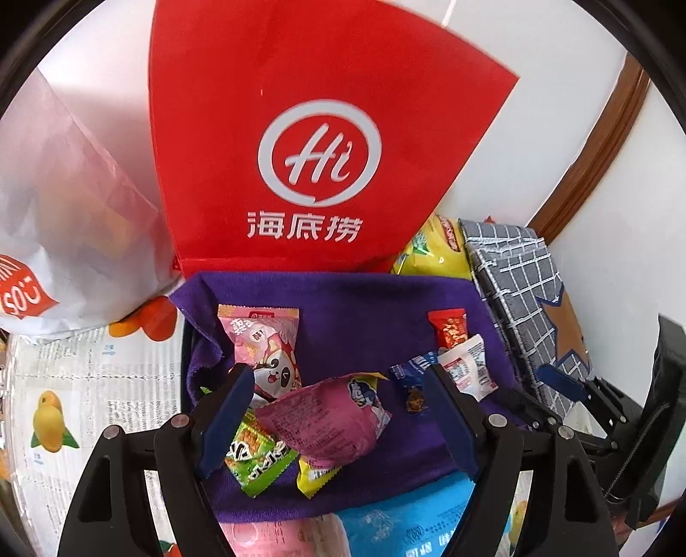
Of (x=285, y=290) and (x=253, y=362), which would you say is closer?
(x=253, y=362)

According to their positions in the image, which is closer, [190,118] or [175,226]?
[190,118]

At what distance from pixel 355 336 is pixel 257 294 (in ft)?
0.343

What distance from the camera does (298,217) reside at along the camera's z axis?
0.198 metres

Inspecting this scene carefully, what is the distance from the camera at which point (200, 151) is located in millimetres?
129

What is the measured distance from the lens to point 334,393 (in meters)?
0.159

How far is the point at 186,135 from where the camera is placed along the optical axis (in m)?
0.116

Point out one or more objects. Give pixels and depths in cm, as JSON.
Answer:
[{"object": "red bag", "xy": [309, 142], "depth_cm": 14.5}, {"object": "purple cloth bin", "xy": [343, 300], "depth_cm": 27.5}]

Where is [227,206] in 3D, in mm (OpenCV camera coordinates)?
(-82, -67, 173)

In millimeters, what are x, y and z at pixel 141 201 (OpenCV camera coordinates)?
(-177, -87, 176)

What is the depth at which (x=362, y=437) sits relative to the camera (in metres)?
0.150

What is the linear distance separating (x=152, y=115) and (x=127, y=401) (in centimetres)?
22.3

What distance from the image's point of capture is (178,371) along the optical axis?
198 mm

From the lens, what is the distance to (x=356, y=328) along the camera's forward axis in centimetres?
26.9

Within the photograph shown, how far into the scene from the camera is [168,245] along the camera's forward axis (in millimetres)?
227

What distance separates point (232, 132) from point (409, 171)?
0.419 feet

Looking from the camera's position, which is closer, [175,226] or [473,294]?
[175,226]

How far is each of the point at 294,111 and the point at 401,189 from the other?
10.3 centimetres
